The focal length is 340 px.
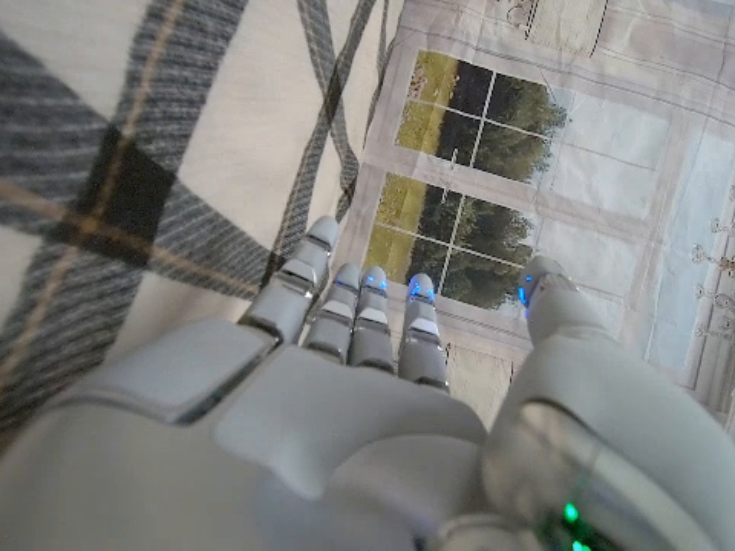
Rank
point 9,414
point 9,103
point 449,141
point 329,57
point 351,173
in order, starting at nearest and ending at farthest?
point 9,103
point 9,414
point 329,57
point 351,173
point 449,141

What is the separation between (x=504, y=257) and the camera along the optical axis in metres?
0.515

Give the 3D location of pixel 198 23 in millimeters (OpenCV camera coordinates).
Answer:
(-64, -90, 145)

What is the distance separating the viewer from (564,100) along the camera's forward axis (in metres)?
0.513

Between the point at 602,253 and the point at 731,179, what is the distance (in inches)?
9.43

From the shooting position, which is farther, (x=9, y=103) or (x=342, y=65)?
(x=342, y=65)

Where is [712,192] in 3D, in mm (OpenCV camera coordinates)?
(553, -124, 484)

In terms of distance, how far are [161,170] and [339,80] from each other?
9.11 inches

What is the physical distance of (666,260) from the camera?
48.7 cm

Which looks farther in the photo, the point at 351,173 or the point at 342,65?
the point at 351,173

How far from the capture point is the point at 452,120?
1.751 feet

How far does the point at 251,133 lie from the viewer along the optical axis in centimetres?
20.7

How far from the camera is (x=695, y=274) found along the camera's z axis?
483mm

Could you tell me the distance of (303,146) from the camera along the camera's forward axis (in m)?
0.288

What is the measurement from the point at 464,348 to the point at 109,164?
1.567 feet

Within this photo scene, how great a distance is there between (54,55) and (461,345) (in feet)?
1.634

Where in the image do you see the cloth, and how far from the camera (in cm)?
[95, 169], 12.1 cm

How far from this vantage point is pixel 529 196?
20.24 inches
